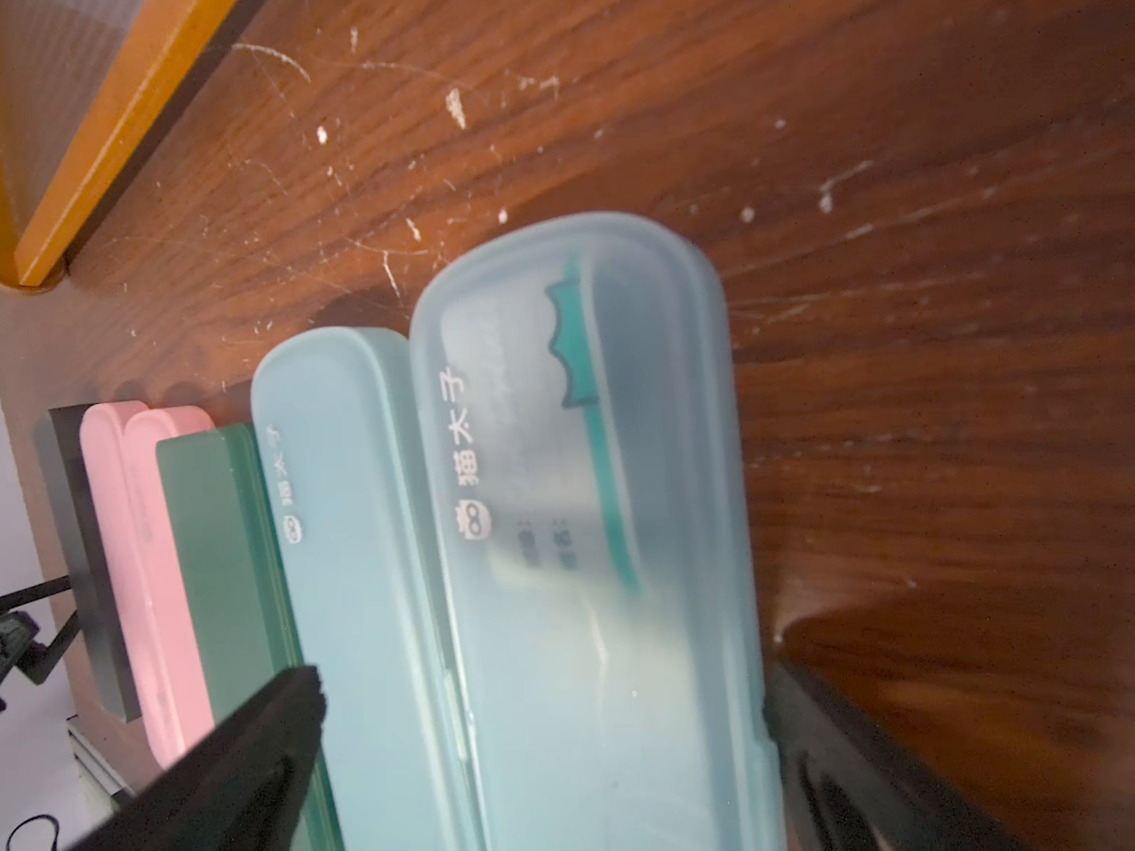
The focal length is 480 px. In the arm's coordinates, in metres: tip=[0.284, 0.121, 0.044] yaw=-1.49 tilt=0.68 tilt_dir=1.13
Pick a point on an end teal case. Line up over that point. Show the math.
End teal case: at (211, 468)
Going straight down, the gripper lands at: (557, 663)
Offset right in the image: about -0.147 m
Offset up in the image: about 0.022 m
Image right, in the arm's axes = (cos(yaw), sin(yaw)) = (cos(-1.49), sin(-1.49)) = (0.081, -0.997)
Image up, in the arm's axes = (-sin(yaw), cos(yaw)) = (0.997, 0.081)
Move = offset right * image right + offset up * image up = -0.147 * (0.081, -0.997) + 0.022 * (0.997, 0.081) = (0.010, 0.148) m
Target = tip + move = (0.284, 0.121) + (0.010, 0.148) = (0.294, 0.269) m
Distance to move = sqrt(0.010^2 + 0.148^2) = 0.148 m
Already lined up (within 0.02 m)? 0.148 >= 0.02, so no
